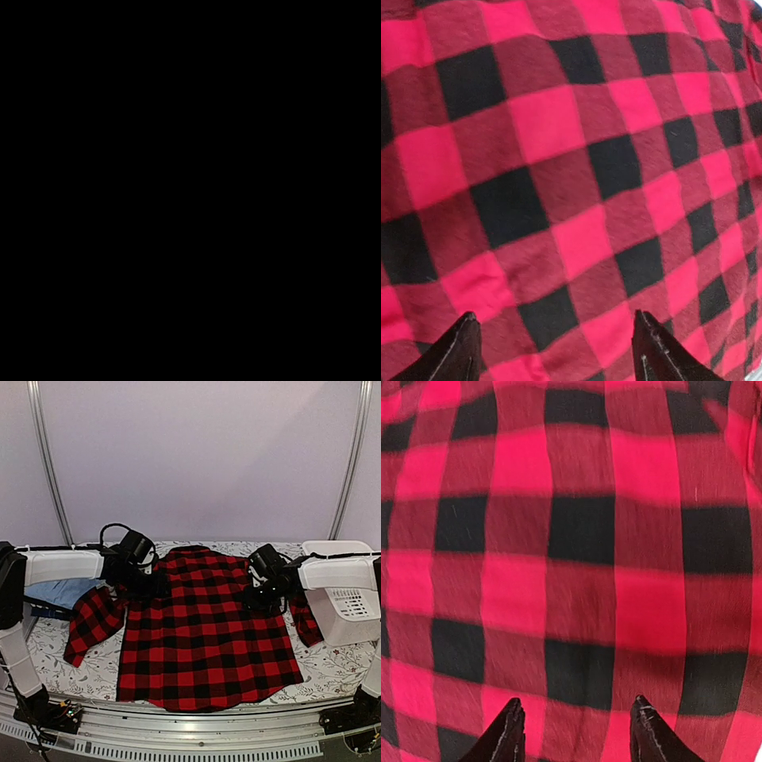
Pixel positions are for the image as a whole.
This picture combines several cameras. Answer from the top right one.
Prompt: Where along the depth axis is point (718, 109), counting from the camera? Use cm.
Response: ~24.9 centimetres

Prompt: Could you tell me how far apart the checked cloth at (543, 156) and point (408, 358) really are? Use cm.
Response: ~15.8 centimetres

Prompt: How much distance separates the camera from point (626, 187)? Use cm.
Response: ~19.5 centimetres

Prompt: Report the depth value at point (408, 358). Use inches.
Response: ~5.3 inches

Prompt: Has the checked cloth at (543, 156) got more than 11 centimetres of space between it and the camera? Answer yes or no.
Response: Yes

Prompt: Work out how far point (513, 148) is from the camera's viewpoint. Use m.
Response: ~0.162 metres

